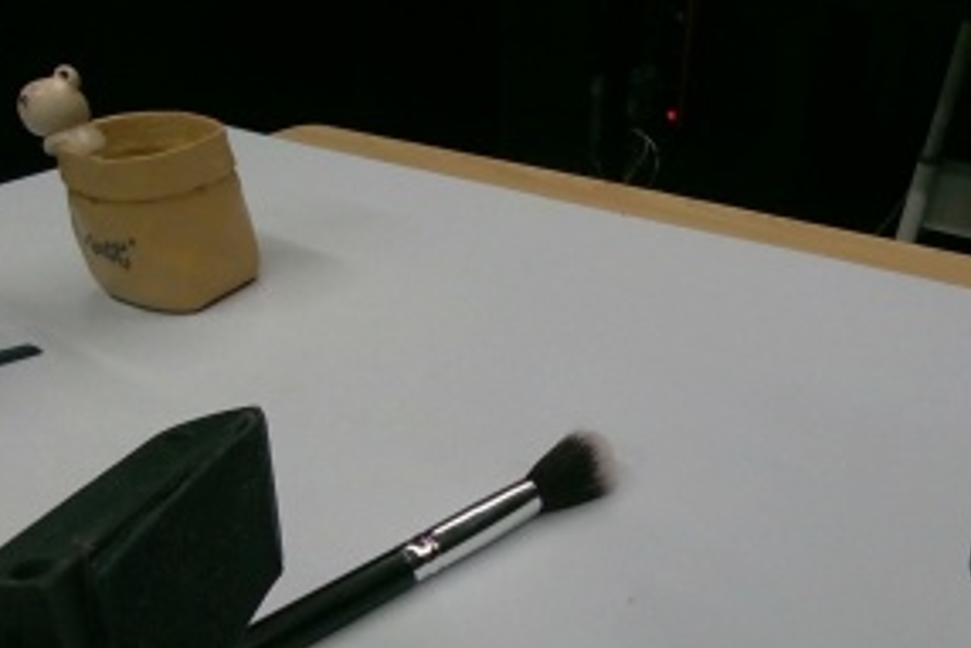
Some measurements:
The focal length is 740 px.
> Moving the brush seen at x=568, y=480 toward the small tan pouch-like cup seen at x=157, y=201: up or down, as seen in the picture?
Up.
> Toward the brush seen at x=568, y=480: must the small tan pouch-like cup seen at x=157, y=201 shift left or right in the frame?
Right.
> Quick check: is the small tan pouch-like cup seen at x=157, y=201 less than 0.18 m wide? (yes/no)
Yes.
